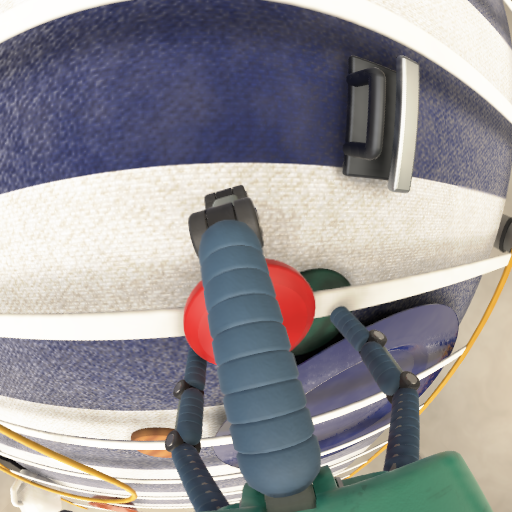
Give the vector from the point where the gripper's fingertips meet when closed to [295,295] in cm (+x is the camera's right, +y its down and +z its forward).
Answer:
(2.1, -0.7, -2.5)

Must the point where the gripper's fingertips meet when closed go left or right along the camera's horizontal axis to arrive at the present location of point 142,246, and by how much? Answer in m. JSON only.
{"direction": "left", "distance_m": 0.088}

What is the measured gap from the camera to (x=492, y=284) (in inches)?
44.23

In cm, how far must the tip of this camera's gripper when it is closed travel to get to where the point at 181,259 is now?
6.8

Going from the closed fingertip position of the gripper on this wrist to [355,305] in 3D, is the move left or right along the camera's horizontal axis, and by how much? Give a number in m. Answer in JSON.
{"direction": "right", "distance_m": 0.078}

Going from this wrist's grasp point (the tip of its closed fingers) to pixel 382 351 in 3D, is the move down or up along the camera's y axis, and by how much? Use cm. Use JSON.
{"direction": "down", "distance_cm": 2.9}

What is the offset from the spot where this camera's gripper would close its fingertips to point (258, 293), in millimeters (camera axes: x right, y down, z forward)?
(-2, -23, -124)

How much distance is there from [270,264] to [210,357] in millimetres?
76

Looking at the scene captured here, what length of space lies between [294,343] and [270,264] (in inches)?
2.61

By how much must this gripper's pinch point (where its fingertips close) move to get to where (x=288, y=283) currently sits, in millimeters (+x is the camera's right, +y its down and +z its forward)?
(17, -15, -28)

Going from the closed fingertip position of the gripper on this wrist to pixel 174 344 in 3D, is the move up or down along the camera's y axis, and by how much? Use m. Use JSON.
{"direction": "down", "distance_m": 0.055}

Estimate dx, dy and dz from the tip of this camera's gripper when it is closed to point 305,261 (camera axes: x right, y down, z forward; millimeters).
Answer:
(41, -26, 41)

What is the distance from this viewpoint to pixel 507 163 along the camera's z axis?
0.784 ft

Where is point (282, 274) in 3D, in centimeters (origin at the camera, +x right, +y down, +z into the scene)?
(1.5, 1.1, 14.3)

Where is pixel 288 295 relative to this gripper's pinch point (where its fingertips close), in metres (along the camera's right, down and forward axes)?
(0.017, -0.007, -0.027)

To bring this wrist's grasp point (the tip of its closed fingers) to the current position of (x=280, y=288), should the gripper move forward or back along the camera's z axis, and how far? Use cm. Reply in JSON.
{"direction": "back", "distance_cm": 3.0}

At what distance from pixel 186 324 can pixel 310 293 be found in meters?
0.081

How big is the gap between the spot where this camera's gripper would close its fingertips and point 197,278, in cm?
5.7

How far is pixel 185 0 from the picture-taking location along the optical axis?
0.101 metres

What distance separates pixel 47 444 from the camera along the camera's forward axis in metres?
0.275
